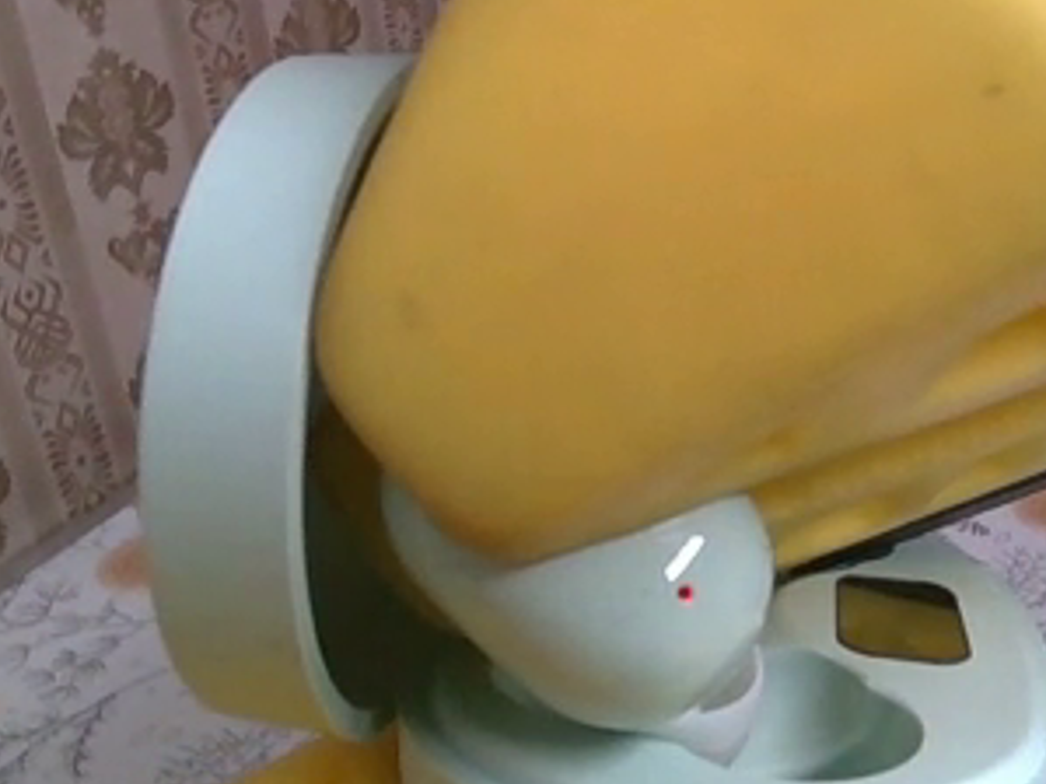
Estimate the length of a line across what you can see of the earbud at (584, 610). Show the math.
True size ≈ 1.6 cm
Edge pixels: (436, 603), (765, 619)
Size in the image = sqrt((765 - 436)^2 + (619 - 603)^2) = 329 px
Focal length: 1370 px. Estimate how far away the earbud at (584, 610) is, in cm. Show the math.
Distance from the camera = focal length * true size / size in the image = 1370 * 1.6 / 329 = 6.7 cm
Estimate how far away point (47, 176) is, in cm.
62.3
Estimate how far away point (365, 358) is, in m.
0.061
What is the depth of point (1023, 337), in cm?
6.3
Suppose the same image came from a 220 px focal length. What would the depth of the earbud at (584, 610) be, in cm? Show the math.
Distance from the camera = focal length * true size / size in the image = 220 * 1.6 / 329 = 1.1 cm
